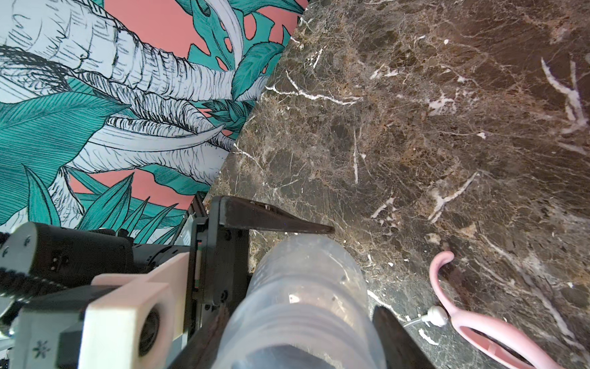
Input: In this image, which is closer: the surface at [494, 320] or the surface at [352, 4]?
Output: the surface at [494, 320]
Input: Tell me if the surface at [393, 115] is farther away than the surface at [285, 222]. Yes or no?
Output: yes
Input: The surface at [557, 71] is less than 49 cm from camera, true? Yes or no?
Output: yes
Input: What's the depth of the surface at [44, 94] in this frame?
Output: 41.4 cm
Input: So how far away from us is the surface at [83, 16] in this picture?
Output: 39.4 cm
